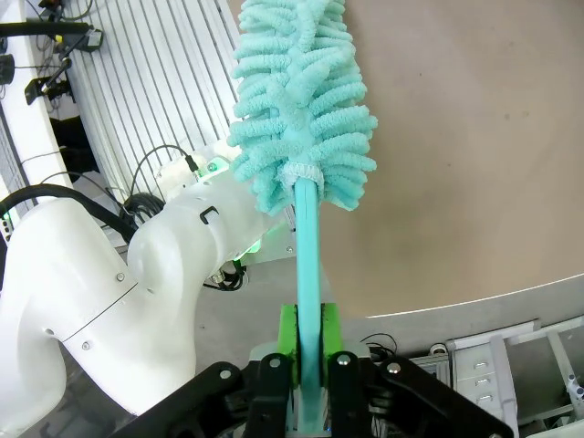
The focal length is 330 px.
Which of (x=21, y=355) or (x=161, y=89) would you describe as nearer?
(x=21, y=355)

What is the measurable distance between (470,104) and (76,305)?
16.48 inches

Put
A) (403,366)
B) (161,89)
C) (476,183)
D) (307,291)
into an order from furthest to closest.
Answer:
(161,89) → (476,183) → (307,291) → (403,366)

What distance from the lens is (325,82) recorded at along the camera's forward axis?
0.434ft

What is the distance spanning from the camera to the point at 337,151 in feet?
0.435

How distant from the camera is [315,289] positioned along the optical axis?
0.402 feet

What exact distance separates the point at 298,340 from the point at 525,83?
33.2cm

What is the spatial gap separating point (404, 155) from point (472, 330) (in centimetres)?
124.6

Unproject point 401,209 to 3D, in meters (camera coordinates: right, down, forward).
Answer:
(0.137, -0.022, 0.368)

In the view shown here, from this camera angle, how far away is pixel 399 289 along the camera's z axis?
41.1 centimetres

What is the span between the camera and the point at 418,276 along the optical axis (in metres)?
0.391

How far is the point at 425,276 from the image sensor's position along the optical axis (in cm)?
38.7

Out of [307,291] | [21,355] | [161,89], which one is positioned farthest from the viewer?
[161,89]

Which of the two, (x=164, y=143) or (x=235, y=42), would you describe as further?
(x=164, y=143)

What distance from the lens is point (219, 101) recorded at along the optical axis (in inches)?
21.89

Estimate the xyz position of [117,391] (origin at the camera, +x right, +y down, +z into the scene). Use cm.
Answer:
(-16.3, 16.2, 27.4)

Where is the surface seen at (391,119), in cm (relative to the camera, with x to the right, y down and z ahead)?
(11.7, -11.6, 33.0)

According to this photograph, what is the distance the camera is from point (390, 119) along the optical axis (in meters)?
0.332

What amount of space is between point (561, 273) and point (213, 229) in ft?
1.426

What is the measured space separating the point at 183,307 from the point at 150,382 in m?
0.084

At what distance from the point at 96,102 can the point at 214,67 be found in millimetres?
345

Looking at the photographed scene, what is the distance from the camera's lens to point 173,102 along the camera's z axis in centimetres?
59.6
